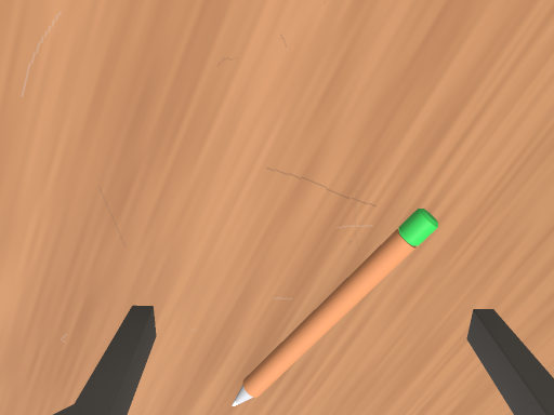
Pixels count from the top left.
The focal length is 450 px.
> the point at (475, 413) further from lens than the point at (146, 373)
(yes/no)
Yes
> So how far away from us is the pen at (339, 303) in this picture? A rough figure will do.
136mm
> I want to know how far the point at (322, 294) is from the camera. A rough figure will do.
143mm
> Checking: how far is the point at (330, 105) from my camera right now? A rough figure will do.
112mm
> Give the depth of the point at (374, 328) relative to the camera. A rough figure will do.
152mm
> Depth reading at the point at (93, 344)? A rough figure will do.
144mm
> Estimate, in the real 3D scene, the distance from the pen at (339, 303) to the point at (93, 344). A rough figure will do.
79mm
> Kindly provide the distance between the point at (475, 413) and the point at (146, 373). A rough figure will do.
129mm
